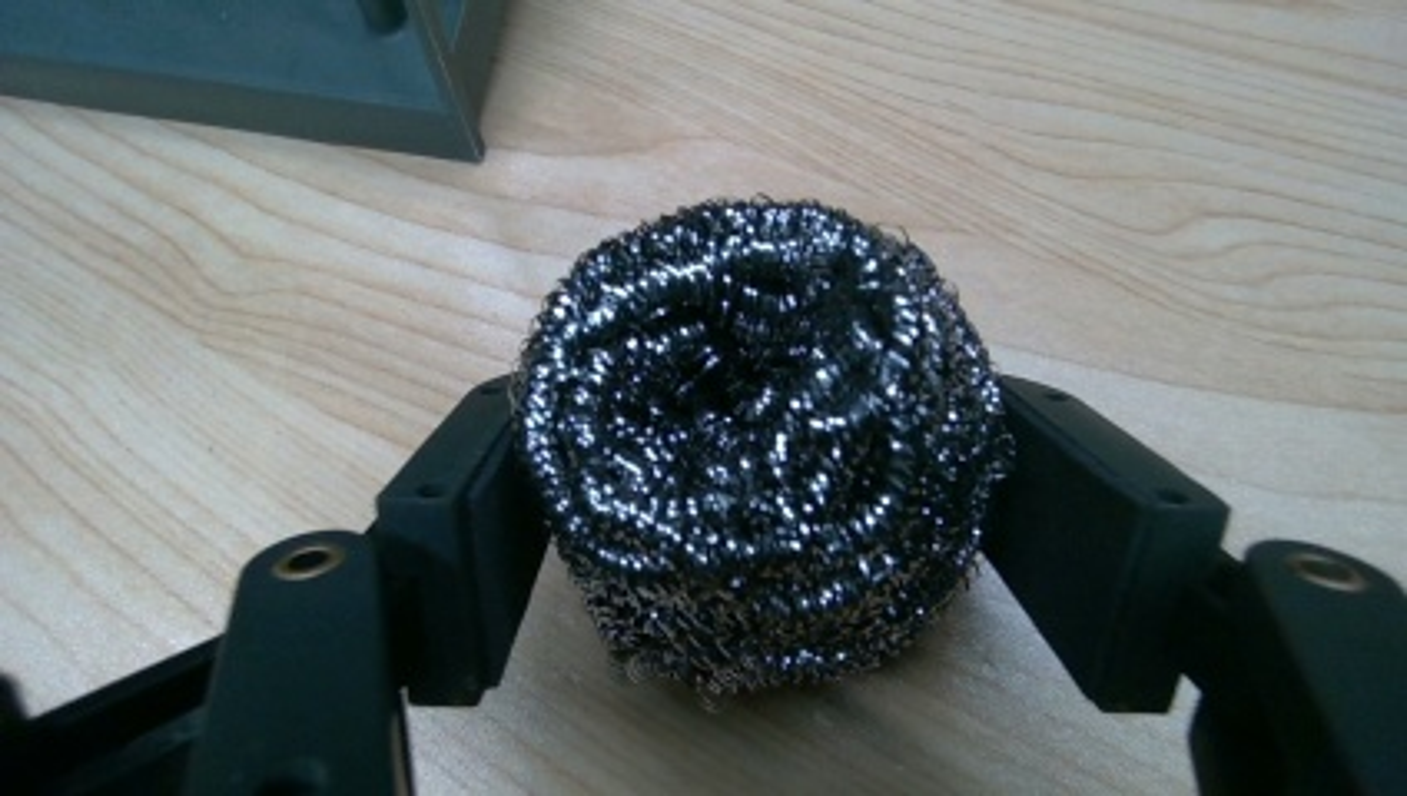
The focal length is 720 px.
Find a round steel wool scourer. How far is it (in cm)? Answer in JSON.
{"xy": [764, 442], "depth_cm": 6.8}
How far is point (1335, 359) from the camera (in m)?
0.125
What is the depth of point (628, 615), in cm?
7.3
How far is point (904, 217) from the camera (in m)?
0.140
